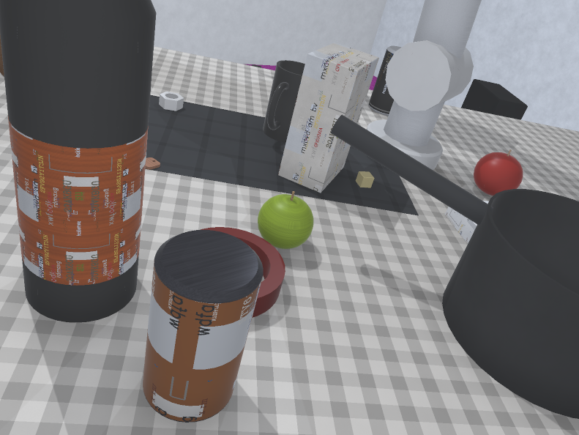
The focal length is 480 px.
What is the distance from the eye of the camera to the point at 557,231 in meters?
0.537

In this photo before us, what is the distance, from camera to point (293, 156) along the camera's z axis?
63.5 cm

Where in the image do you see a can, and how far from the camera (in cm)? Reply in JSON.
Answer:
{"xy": [198, 322], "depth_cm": 27.6}

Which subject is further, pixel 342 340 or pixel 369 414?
pixel 342 340

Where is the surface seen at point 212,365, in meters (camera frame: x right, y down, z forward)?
(-0.048, 0.092, 0.301)

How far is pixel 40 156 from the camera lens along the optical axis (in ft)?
0.989

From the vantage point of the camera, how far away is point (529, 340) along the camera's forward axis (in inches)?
15.71

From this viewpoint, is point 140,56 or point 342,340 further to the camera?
point 342,340

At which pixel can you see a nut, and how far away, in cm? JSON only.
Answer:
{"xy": [170, 101], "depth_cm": 74.5}

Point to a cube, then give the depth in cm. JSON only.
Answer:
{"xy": [364, 179], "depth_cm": 67.6}

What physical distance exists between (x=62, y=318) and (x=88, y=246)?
0.250 ft

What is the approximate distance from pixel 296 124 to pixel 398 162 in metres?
0.186

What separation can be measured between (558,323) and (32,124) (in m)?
0.402

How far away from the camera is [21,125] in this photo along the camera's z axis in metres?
0.296

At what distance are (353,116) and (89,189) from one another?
39.9cm

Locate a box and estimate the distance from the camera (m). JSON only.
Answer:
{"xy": [319, 109], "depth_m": 0.592}

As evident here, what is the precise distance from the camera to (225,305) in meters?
0.272

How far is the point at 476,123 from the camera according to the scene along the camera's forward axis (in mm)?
1062

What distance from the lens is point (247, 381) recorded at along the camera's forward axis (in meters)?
0.372

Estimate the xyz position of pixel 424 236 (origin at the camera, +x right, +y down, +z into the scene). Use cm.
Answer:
(17.2, 2.4, 61.3)

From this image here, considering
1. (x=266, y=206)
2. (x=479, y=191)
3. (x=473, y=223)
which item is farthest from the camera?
(x=479, y=191)
